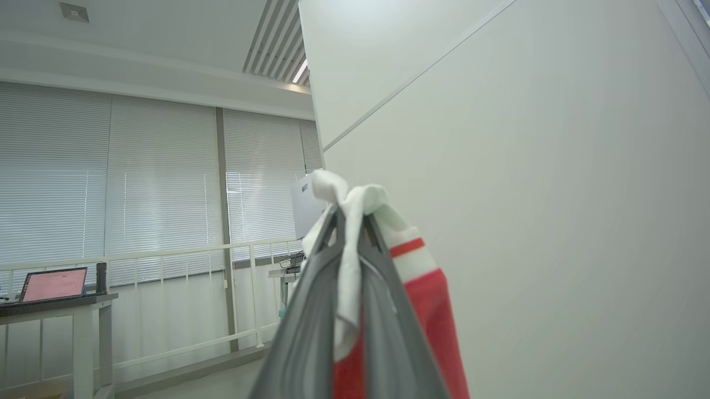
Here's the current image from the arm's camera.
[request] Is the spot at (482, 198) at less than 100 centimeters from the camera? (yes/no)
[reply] yes
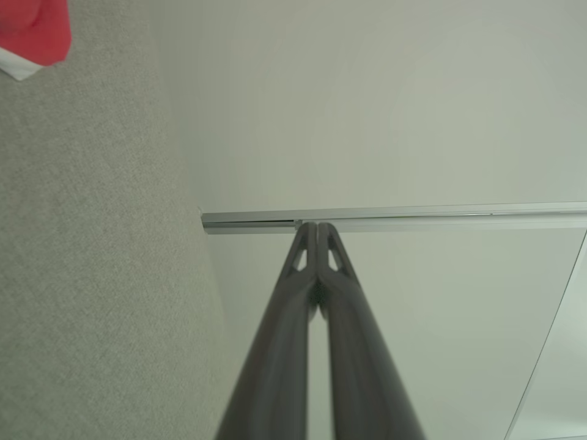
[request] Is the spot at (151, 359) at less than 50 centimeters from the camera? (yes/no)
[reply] yes
